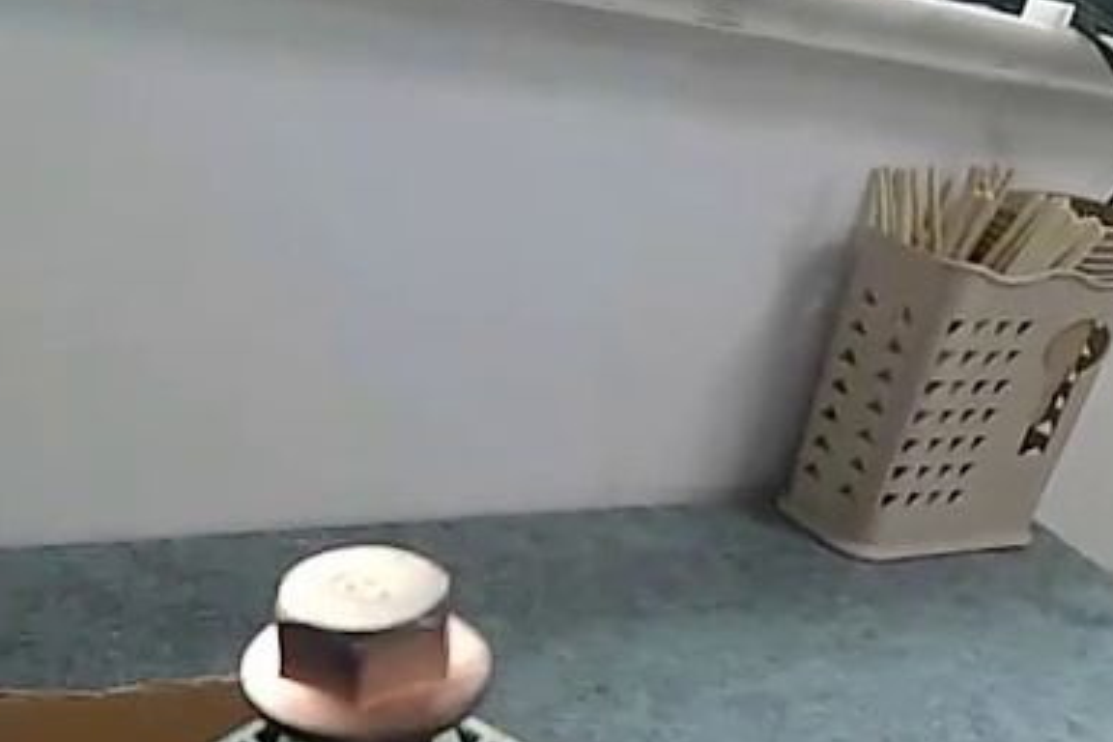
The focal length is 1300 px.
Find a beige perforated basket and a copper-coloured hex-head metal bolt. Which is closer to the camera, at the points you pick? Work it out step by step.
Beige perforated basket: pixel (957, 378), depth ≈ 64.8 cm
Copper-coloured hex-head metal bolt: pixel (366, 662), depth ≈ 11.0 cm
Compare the depths: 11.0 < 64.8
Answer: copper-coloured hex-head metal bolt
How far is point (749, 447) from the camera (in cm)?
71.0
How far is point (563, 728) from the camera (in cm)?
49.1
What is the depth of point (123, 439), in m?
0.534
